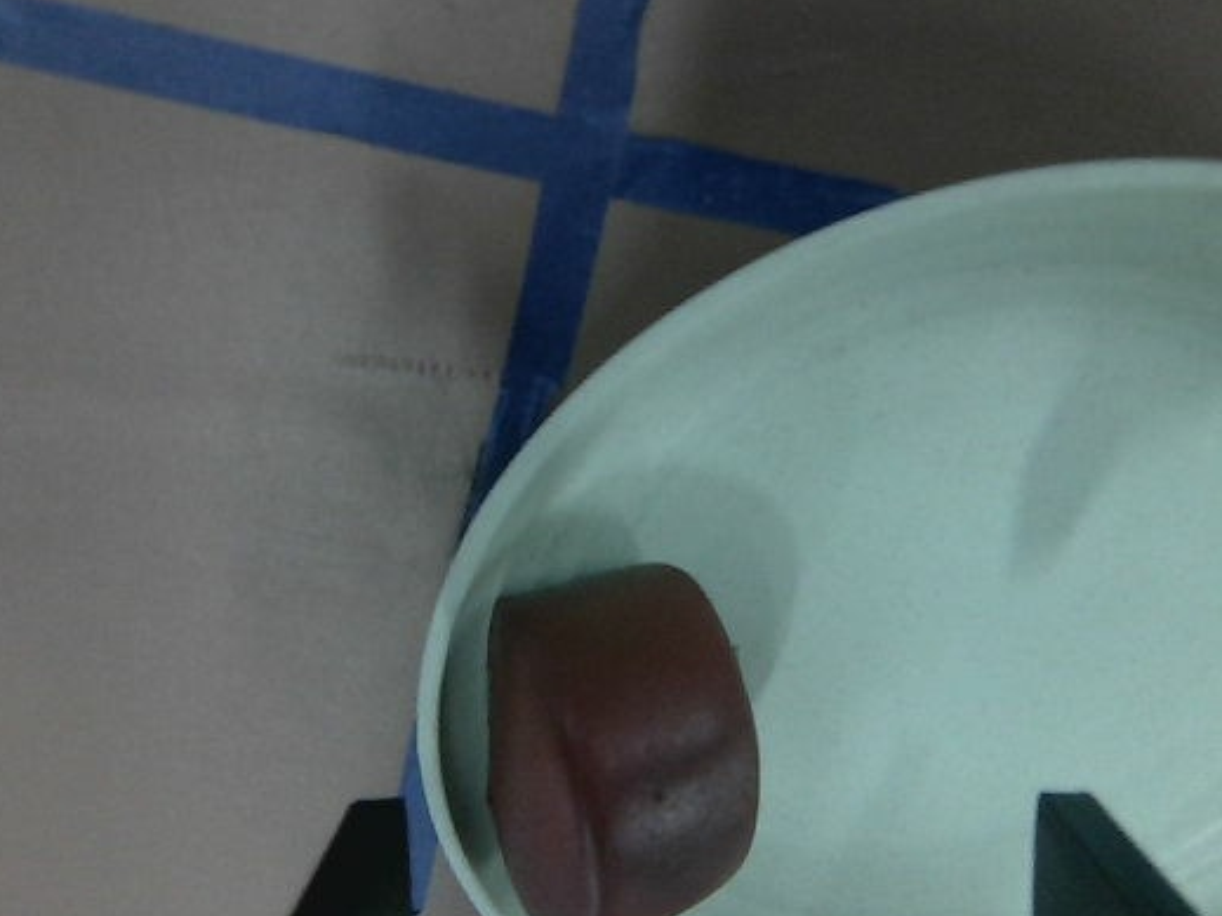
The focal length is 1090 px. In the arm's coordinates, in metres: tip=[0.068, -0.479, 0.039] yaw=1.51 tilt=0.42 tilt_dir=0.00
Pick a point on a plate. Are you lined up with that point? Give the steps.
Plate: pixel (1008, 462)
Going straight down, the gripper lands at: (710, 791)
Gap right in the picture: about 0.051 m
Gap up in the picture: about 0.036 m
Picture right, in the arm's axes = (cos(yaw), sin(yaw)) = (cos(1.51), sin(1.51)) = (0.061, 0.998)
Picture up, in the arm's axes = (-sin(yaw), cos(yaw)) = (-0.998, 0.061)
Move = gap right * picture right + gap up * picture up = 0.051 * (0.061, 0.998) + 0.036 * (-0.998, 0.061) = (-0.033, 0.053) m
Goal = tip + move = (0.068, -0.479) + (-0.033, 0.053) = (0.035, -0.426) m
Distance to move = sqrt((-0.033)^2 + 0.053^2) = 0.062 m
Lined up (within 0.02 m)? 0.062 >= 0.02, so no
